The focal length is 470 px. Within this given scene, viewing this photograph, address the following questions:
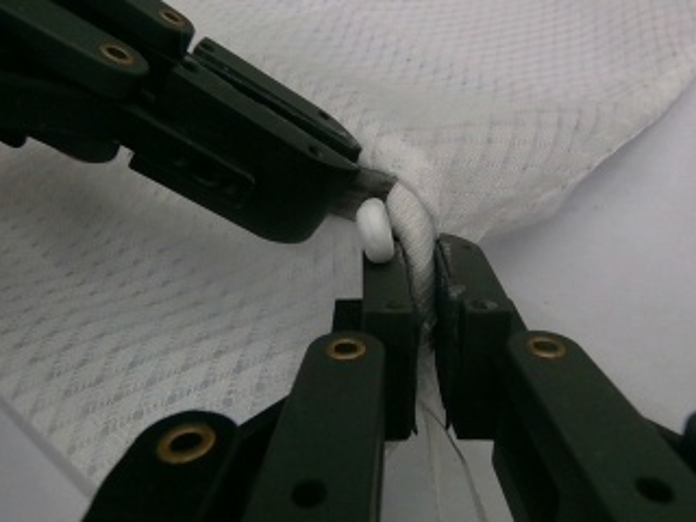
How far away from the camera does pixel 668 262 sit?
132 millimetres

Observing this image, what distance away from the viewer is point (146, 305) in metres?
0.163

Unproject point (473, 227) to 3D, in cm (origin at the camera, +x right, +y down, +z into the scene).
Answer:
(3.9, -1.0, 14.4)

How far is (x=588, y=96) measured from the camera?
18.1 cm

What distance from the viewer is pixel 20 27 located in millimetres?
96

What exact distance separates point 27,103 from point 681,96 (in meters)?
0.214

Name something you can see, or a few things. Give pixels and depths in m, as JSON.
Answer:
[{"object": "bag", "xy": [420, 233], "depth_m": 0.099}]

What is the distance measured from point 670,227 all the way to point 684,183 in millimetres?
22

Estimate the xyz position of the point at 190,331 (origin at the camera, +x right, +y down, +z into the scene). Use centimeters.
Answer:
(-4.9, 2.2, 15.2)

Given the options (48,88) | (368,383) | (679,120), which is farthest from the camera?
(679,120)

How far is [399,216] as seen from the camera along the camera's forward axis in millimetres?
102

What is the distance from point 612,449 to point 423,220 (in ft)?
0.201

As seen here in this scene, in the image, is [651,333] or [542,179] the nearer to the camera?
[651,333]

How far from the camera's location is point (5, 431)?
0.458ft

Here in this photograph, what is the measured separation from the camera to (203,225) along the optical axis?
178 millimetres

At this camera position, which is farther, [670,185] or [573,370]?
[670,185]

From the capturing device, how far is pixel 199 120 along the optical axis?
0.359 feet

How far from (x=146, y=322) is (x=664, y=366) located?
152 mm
